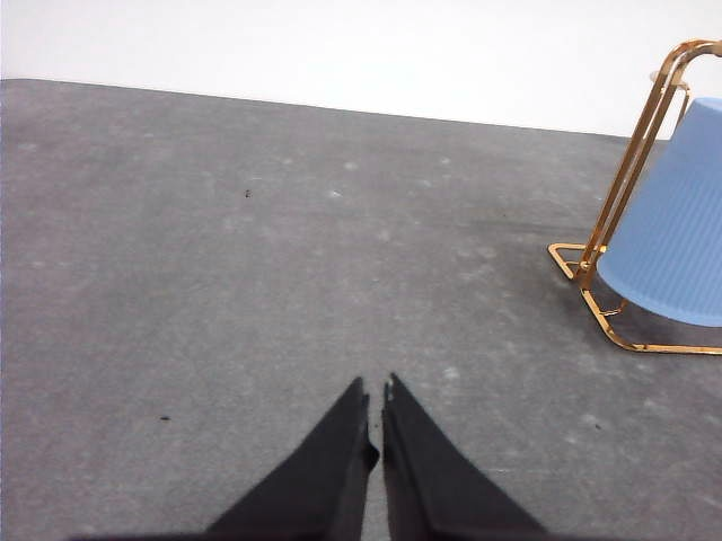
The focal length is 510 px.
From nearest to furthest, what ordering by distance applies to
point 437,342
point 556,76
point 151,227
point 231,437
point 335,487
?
point 335,487
point 231,437
point 437,342
point 151,227
point 556,76

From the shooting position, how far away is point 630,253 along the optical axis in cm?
30.6

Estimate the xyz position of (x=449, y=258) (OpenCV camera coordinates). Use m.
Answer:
(0.058, -0.009, 0.402)

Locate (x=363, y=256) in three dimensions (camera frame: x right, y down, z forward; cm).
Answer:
(-0.9, -1.0, 39.0)

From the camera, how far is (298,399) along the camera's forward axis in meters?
0.265

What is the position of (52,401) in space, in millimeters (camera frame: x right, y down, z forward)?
(-155, 63, 247)

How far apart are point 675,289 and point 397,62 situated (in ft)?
1.606

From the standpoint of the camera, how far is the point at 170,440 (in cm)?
23.7

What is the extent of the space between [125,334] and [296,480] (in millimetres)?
246

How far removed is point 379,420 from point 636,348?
10.89 inches

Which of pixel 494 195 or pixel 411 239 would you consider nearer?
pixel 411 239

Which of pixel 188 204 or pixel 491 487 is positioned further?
pixel 188 204

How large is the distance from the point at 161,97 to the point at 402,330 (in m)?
0.501

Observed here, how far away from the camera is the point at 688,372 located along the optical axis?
12.61 inches

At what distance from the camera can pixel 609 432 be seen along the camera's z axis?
27.2 cm

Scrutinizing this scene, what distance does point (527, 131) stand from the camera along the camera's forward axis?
0.711 meters

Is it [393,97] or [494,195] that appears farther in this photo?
[393,97]

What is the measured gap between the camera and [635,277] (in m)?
0.301

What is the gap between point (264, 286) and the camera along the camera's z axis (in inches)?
13.51

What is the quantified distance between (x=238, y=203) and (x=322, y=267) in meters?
0.116

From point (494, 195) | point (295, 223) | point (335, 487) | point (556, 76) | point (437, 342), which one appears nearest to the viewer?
point (335, 487)

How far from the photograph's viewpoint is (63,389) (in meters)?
0.253

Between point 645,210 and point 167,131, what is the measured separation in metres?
0.473
